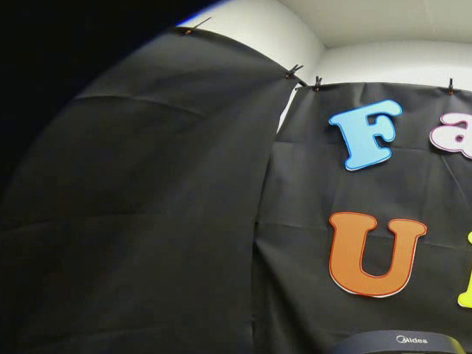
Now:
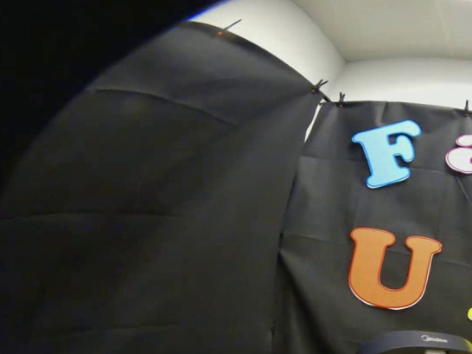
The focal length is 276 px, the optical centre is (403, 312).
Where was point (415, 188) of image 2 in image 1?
[397, 168]
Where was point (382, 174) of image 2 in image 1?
[361, 155]
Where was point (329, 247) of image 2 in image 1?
[307, 234]
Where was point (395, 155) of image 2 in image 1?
[375, 135]
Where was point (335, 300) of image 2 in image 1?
[316, 289]
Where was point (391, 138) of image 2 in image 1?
[370, 118]
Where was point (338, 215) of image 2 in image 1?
[316, 200]
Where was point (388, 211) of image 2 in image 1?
[369, 194]
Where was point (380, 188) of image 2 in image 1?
[360, 170]
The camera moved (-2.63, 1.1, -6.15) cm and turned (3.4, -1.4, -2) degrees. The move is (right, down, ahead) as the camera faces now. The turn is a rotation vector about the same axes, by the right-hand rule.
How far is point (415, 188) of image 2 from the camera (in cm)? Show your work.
Same point in image 1: (397, 168)
Lens distortion: too large to triangulate
Depth by eye ≈ 92.9 cm
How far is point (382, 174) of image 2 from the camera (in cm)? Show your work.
Same point in image 1: (361, 155)
Lens distortion: too large to triangulate
Depth by eye ≈ 92.4 cm
